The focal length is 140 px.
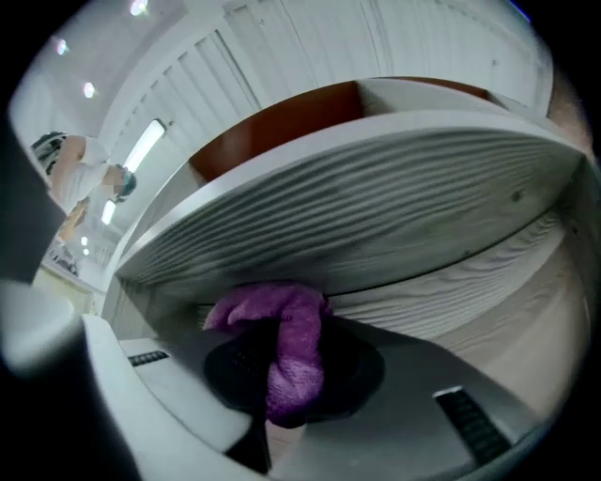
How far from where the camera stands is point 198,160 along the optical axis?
7.77 inches

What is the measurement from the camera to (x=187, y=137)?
4.049 ft

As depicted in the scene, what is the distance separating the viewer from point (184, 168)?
7.05 inches

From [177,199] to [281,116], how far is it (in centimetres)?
19.0

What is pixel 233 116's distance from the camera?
1188 mm

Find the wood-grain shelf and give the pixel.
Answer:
[376,202]

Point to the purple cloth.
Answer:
(286, 349)

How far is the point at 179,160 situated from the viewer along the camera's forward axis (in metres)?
1.434

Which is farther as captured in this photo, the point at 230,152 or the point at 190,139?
the point at 190,139

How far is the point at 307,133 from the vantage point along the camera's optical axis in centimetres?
18.8

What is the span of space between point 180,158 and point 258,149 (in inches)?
85.49

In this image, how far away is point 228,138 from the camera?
0.590 feet

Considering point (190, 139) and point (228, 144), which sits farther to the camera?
point (190, 139)

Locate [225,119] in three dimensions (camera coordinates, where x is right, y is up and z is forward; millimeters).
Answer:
(-825, 1333, 1196)

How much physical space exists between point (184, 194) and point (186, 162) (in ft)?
0.207

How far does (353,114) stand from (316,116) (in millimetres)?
55

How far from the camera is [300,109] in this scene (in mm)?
157

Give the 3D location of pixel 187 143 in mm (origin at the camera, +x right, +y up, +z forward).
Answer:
(-1407, 1199, 1290)
